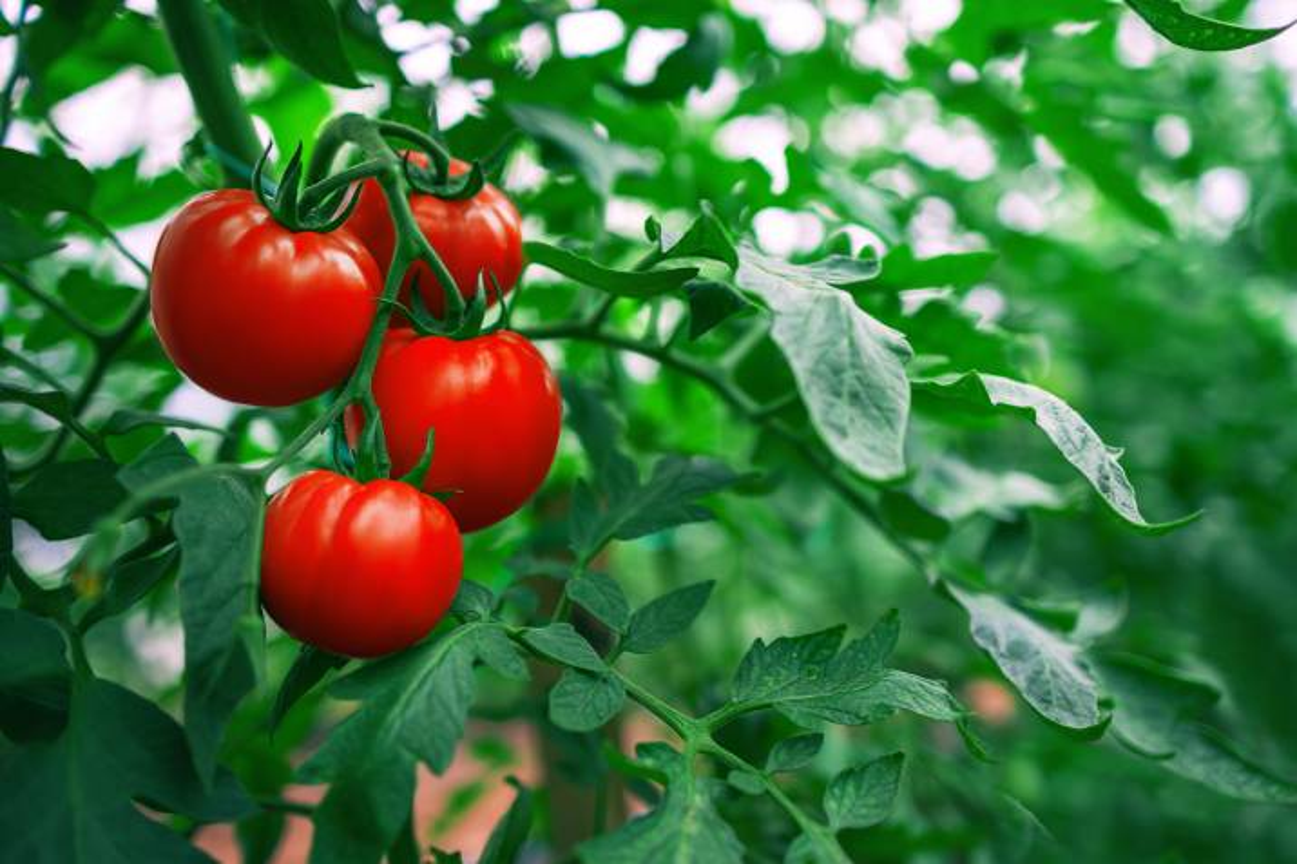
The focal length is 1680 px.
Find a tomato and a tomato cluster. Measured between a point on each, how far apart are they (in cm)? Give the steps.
Tomato: at (259, 301), depth: about 53.4 cm
Tomato cluster: at (419, 386), depth: about 54.6 cm
Offset in the image plane: about 5.6 cm
Depth offset = 54.6 - 53.4 = 1.2 cm
Total distance = sqrt(offset in the image plane^2 + depth offset^2) = sqrt(5.6^2 + 1.2^2) = 5.7 cm
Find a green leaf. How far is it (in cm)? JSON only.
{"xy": [212, 591], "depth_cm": 47.7}
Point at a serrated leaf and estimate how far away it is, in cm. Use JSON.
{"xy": [1056, 433], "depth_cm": 48.8}
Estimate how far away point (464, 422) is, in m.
0.550
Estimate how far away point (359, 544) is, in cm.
50.2
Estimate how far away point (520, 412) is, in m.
0.566
